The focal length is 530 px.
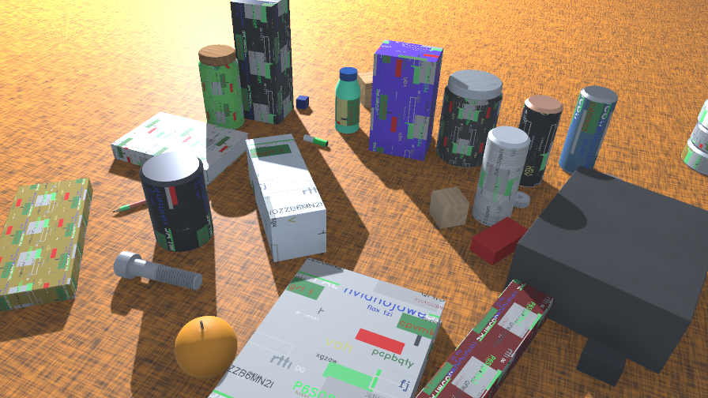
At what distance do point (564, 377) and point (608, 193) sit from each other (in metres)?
0.25

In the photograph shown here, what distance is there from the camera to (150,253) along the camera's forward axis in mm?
675

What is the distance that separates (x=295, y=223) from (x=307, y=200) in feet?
0.12

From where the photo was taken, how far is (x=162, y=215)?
2.096 ft

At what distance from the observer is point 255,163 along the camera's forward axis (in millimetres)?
720

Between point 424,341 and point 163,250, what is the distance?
35.4 centimetres

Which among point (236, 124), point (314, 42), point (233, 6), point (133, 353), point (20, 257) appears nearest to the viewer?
point (133, 353)

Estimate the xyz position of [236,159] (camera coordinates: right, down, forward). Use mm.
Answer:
(-189, -64, 856)

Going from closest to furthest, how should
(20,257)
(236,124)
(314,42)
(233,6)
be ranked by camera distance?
(20,257) → (233,6) → (236,124) → (314,42)

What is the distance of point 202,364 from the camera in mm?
501

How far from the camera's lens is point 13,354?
0.55 metres

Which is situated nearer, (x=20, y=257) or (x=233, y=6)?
(x=20, y=257)

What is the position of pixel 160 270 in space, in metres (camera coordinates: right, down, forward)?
(-0.225, 0.083, 0.618)

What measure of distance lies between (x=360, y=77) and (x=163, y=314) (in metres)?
0.59

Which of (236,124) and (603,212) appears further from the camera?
(236,124)

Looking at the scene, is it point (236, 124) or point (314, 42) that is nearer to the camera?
point (236, 124)

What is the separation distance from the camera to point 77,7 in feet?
4.70

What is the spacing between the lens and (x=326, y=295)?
0.58m

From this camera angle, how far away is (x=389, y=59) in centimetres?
78.6

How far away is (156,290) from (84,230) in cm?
15.4

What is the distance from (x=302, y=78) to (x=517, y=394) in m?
0.78

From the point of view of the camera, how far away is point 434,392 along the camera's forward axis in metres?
0.49

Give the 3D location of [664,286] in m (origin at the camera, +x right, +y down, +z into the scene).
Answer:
(0.315, 0.089, 0.539)
